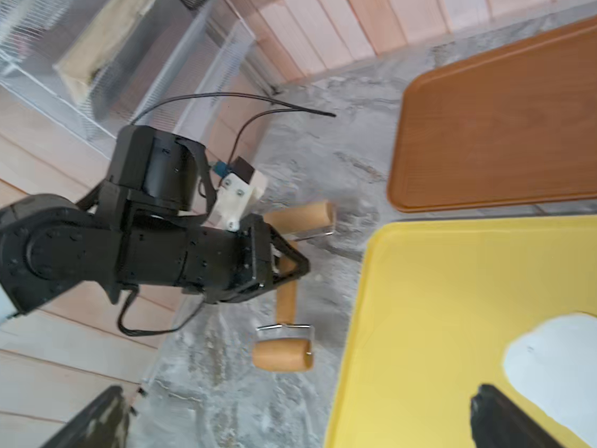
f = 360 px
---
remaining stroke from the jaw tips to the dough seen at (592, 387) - 12 cm
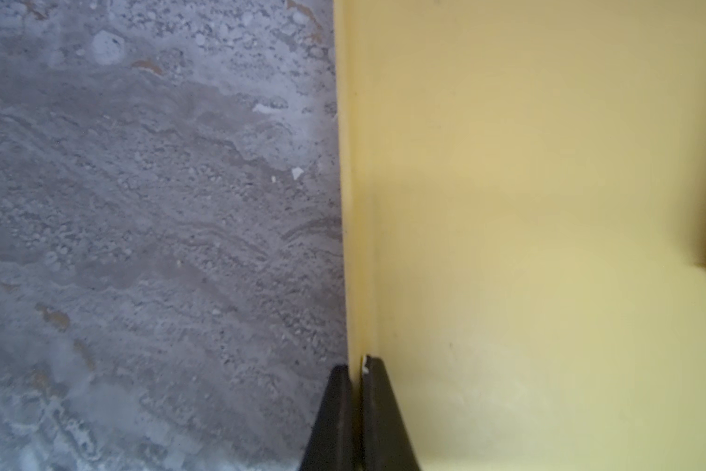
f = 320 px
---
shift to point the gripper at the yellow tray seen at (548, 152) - right by 6 cm / up by 6 cm
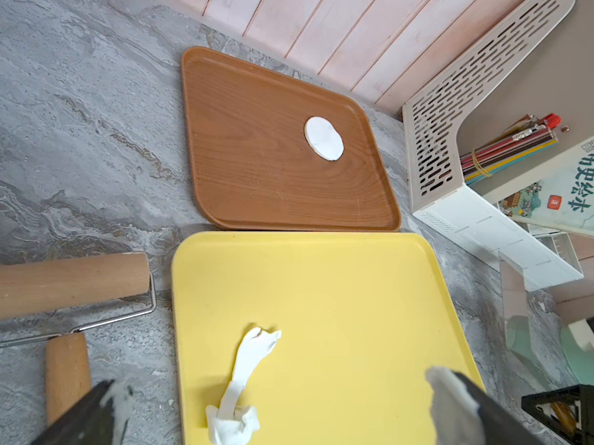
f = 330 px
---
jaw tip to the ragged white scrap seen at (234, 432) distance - 16 cm
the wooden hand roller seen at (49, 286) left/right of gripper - left
